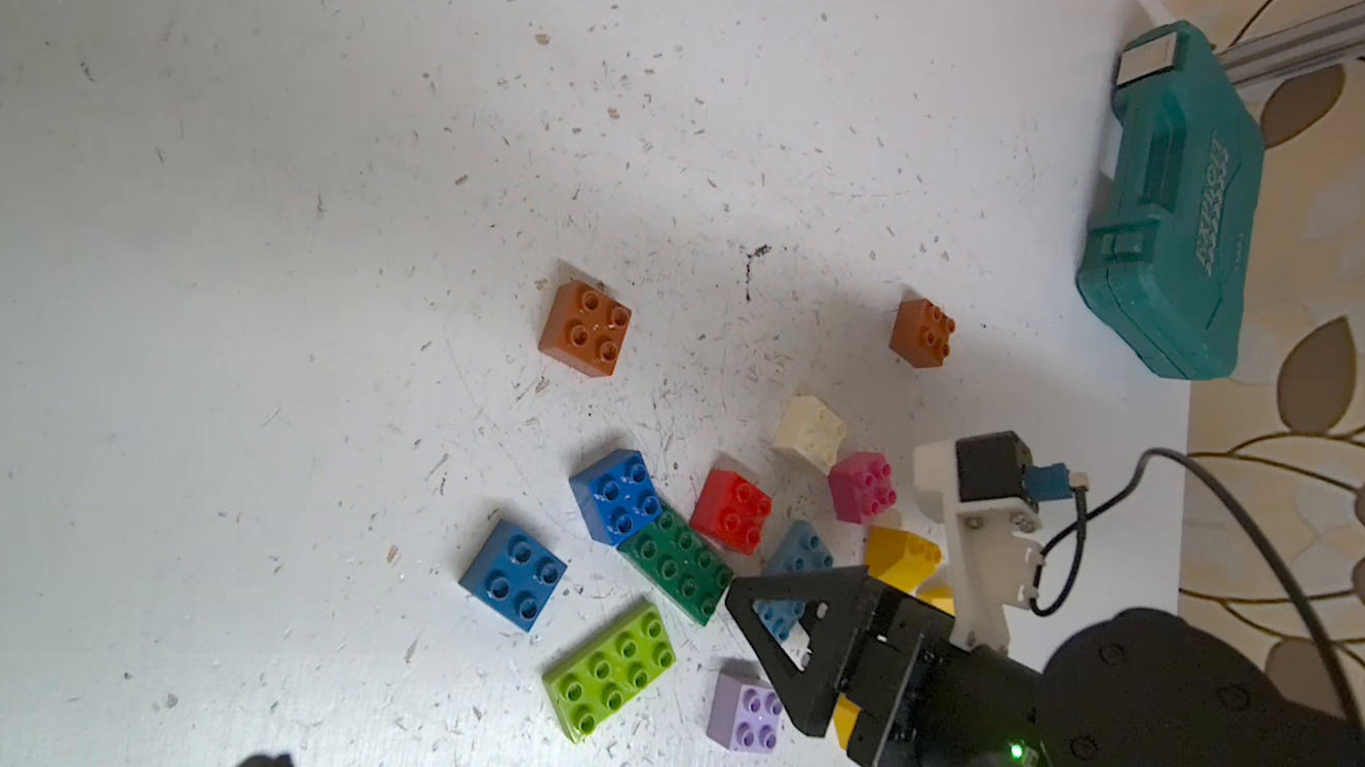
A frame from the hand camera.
1. How far should the jaws open to grab the blue brick seen at (515, 574)? Measure in centimeters. Digits only.
3.6
2. distance camera the blue brick seen at (515, 574)
Measure in centimeters. Digits only.
29.0
3. So how far away from us is the green long brick seen at (624, 659) in this picture? Measure in centimeters. Digits only.
32.6
4. Between the blue brick seen at (515, 574) and the green long brick seen at (624, 659), what's the distance? Measure in centimeters. Digits only.
7.5
